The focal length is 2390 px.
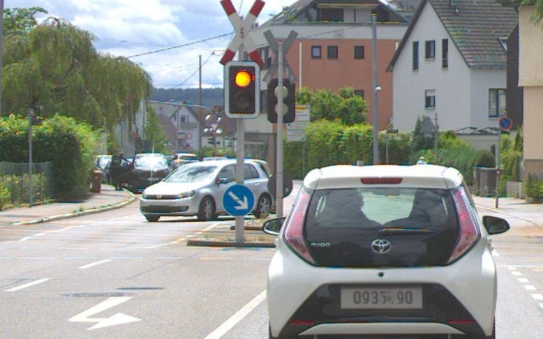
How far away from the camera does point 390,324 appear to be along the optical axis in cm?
1596

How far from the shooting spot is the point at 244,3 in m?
42.7

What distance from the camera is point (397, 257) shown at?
636 inches

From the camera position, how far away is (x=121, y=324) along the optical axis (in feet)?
71.6

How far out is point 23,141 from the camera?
80184mm

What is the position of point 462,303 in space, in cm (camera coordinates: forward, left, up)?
(1612, -129, -90)

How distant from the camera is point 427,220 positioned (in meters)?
16.3

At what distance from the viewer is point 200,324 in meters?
21.9

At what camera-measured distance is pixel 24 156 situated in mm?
80272

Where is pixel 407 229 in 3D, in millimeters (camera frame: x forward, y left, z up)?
(16332, -929, -404)

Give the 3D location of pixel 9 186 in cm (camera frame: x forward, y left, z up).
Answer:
(6582, 713, -47)

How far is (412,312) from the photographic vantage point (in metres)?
16.2
